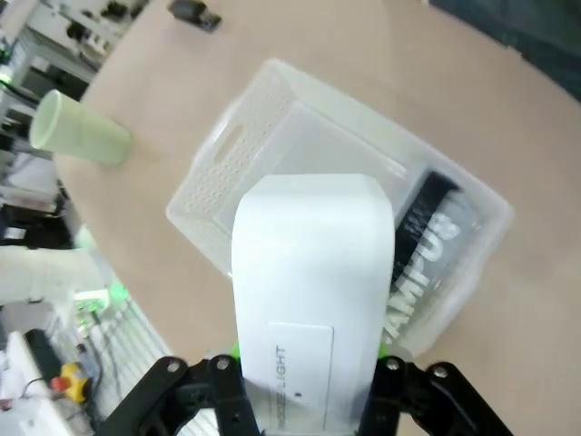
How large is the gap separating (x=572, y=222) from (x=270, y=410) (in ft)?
1.198

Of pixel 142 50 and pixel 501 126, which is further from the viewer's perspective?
pixel 142 50

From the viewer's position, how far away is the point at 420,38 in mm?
352

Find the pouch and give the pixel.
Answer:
(426, 238)

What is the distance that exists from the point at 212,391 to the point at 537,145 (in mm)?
390

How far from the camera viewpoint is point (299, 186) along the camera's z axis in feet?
0.325

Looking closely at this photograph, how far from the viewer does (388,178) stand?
34.9cm

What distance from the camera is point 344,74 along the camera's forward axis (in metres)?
0.383

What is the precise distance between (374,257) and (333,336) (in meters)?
0.027

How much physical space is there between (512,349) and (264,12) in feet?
1.861

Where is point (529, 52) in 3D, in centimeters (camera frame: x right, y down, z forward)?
(30.4, -21.9, 29.6)

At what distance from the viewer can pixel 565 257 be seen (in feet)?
0.876

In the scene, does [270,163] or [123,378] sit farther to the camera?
[123,378]

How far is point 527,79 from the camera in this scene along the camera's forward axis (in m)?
0.299

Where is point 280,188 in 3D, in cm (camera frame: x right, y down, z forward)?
(-0.3, -1.1, 9.8)

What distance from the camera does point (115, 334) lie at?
0.621 meters

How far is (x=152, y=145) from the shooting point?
48.0cm

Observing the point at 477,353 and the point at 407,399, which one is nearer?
the point at 407,399
